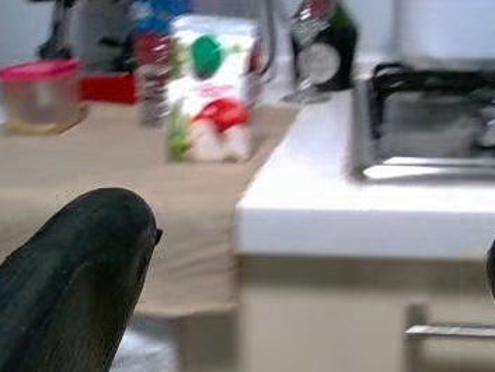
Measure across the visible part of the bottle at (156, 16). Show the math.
Physical size: about 5.4 cm
Edges: (130, 19), (185, 13)
Apparent size = sqrt((185 - 130)^2 + (19 - 13)^2) = 55 px
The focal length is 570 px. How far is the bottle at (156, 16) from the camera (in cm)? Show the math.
Distance = focal length * physical size / apparent size = 570 * 5.4 / 55 = 56.0 cm
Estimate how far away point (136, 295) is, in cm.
9.9
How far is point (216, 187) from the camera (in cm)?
40.1
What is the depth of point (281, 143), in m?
0.50
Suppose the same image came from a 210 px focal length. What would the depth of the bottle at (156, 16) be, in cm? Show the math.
Distance = focal length * physical size / apparent size = 210 * 5.4 / 55 = 20.6 cm
